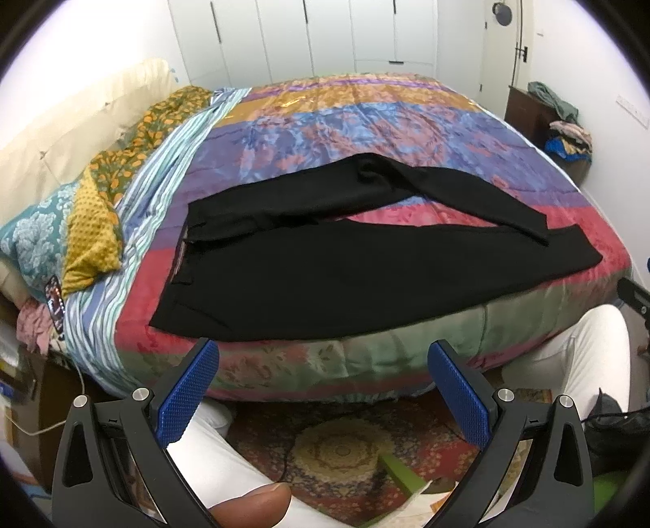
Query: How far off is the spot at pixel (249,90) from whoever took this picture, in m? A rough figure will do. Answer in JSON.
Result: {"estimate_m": 1.28}
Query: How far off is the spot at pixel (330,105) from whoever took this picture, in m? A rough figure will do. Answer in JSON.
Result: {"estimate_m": 0.88}
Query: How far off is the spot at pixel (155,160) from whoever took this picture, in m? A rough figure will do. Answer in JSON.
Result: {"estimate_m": 0.66}
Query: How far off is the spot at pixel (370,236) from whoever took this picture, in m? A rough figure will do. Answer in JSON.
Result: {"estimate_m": 0.41}
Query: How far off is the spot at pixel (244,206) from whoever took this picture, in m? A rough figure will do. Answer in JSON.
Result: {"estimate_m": 0.50}
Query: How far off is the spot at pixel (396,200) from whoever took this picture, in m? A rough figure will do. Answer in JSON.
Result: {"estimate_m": 0.48}
